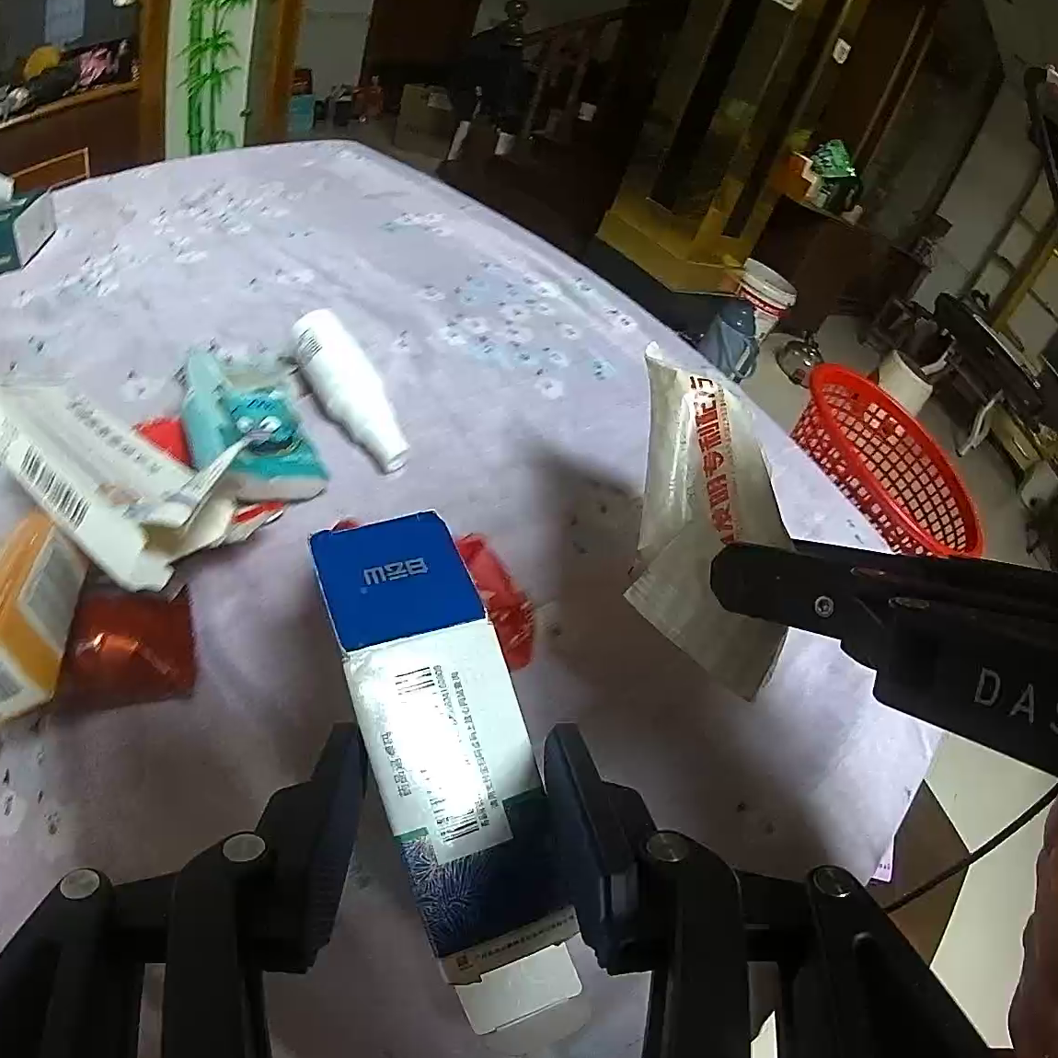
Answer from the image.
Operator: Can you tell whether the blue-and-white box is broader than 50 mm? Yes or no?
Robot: no
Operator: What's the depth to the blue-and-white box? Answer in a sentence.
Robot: From the lens, the blue-and-white box is about 115 mm away.
